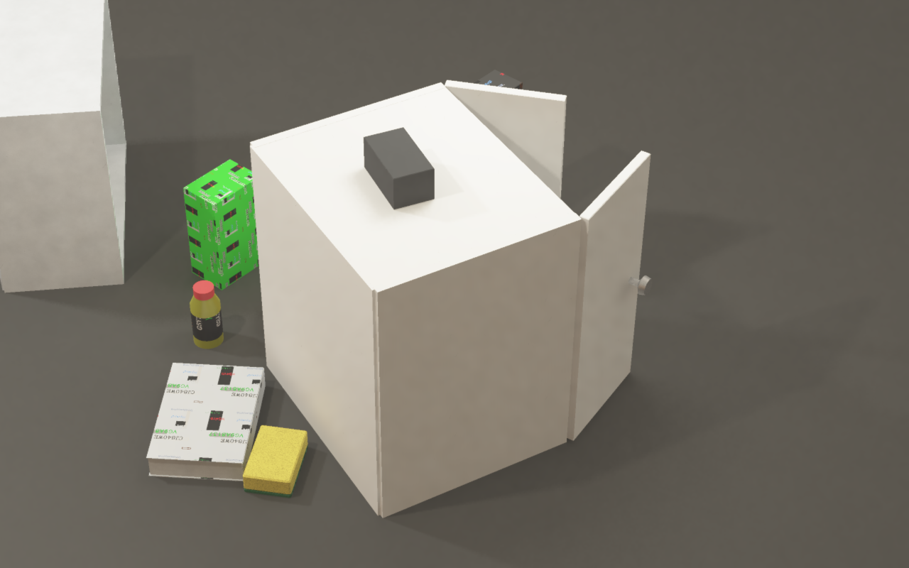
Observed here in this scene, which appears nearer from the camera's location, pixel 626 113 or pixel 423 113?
pixel 423 113

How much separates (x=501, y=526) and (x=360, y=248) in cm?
44.3

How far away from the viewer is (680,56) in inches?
130.65

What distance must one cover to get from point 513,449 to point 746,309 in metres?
0.491

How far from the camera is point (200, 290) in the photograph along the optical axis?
2643 mm

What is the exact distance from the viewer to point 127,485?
97.66 inches

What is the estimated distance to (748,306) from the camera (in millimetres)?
2781

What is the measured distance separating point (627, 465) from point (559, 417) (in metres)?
0.116

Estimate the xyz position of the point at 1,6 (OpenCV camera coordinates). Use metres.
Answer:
(-0.697, -0.428, 2.822)

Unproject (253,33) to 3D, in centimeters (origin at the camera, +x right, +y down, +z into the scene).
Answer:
(-36.8, -46.0, 336.5)

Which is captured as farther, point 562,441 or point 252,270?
point 252,270

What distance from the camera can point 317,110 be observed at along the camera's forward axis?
3176mm

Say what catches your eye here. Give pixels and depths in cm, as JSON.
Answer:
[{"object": "book", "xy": [207, 422], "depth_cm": 252.7}]

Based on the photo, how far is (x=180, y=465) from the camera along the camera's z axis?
248.1cm

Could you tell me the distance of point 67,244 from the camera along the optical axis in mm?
2748

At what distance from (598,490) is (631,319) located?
0.842 ft

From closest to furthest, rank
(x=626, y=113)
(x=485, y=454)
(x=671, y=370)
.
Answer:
(x=485, y=454) → (x=671, y=370) → (x=626, y=113)

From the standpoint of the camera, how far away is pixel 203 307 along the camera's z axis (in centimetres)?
264.9
